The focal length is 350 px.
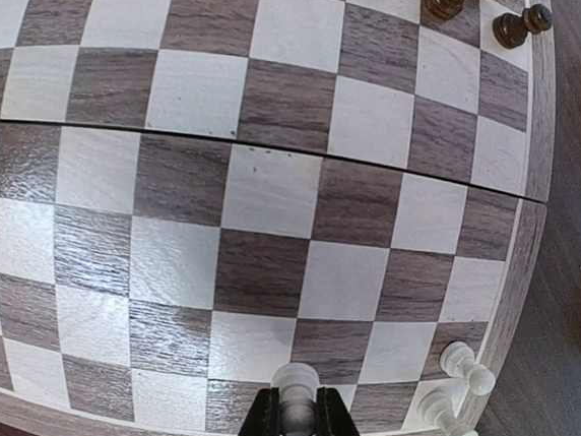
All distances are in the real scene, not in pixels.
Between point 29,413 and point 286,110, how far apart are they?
17.4 centimetres

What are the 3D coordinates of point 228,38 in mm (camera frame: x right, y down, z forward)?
(-21, -60, 104)

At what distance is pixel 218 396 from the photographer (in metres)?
0.122

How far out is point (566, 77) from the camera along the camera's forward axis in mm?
157

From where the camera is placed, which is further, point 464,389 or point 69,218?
point 464,389

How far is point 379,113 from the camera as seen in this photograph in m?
0.115

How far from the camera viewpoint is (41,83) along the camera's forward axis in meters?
0.095

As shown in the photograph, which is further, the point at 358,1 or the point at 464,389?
the point at 464,389

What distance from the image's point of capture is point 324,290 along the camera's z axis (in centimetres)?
12.2

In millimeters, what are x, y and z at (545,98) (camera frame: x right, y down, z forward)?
(123, -58, 127)

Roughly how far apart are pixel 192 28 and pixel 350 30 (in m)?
0.055

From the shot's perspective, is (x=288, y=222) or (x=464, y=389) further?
(x=464, y=389)

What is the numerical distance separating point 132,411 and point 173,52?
13.9 centimetres

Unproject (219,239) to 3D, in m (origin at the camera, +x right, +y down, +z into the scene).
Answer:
(-0.023, 0.007, 0.113)

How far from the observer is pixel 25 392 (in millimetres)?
109

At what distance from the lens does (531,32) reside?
4.08 inches

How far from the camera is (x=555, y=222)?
16.8cm

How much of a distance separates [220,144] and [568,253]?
0.720 feet

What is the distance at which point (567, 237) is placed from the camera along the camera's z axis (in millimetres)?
172

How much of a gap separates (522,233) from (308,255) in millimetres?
101

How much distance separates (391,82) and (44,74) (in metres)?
0.126
